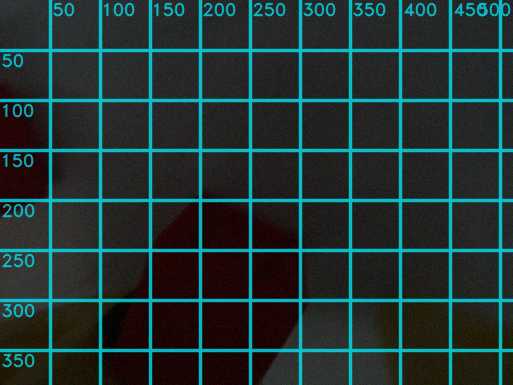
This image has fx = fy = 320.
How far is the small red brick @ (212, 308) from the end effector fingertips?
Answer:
3.5 centimeters.
